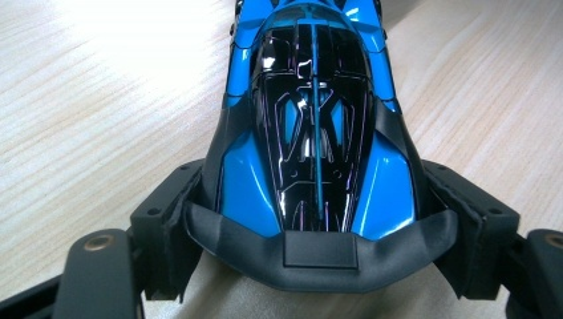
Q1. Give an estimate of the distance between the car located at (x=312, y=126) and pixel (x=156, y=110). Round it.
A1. 9 cm

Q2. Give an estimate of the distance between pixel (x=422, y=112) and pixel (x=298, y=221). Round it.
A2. 9 cm

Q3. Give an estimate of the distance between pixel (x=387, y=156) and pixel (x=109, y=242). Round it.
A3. 7 cm

